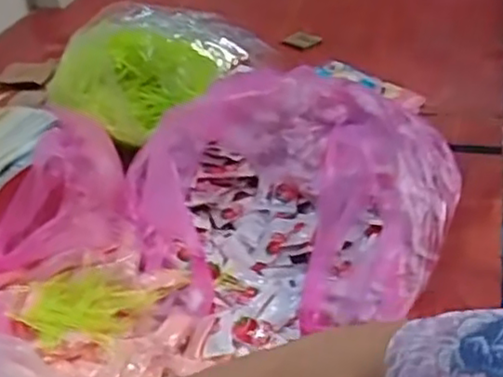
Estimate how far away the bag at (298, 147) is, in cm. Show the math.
Opposite edges: (127, 194), (461, 194)
Actual size: about 31.8 cm
Apparent size = 461 - 127 = 334 px
Focal length: about 680 px
Distance from the camera = focal length * actual size / apparent size = 680 * 31.8 / 334 = 64.7 cm
